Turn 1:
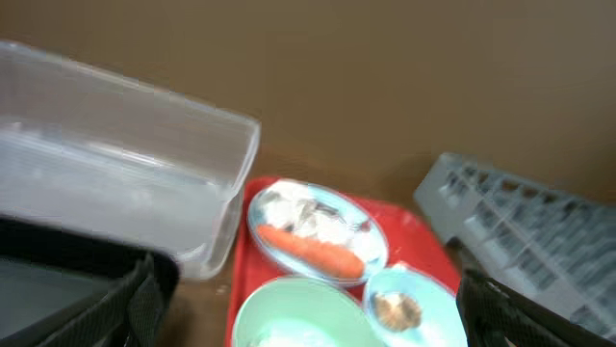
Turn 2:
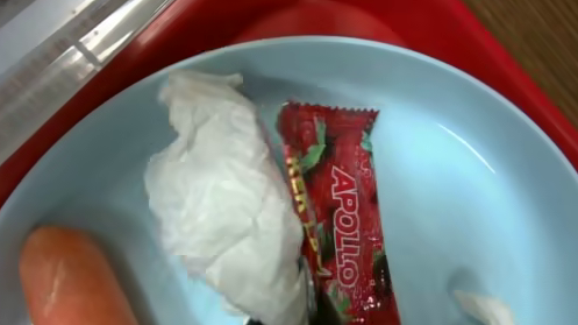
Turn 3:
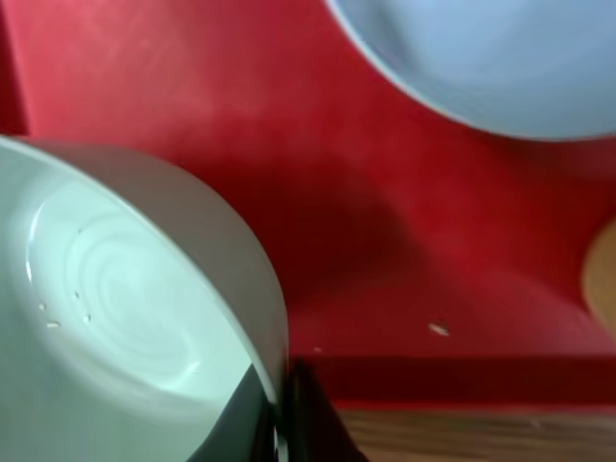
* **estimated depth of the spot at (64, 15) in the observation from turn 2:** 10 cm.
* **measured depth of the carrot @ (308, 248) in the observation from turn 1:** 35 cm.
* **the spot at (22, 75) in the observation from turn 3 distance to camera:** 14 cm.
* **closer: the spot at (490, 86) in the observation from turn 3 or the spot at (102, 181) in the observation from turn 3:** The spot at (102, 181) in the observation from turn 3.
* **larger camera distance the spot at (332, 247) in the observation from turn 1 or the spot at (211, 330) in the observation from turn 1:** The spot at (332, 247) in the observation from turn 1.
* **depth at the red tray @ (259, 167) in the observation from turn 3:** 15 cm.
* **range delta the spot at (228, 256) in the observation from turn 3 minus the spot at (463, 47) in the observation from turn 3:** -5 cm.
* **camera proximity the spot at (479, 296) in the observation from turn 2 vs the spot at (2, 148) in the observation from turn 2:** The spot at (2, 148) in the observation from turn 2.
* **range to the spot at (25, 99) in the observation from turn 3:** 14 cm.
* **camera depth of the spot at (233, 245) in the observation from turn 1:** 35 cm.
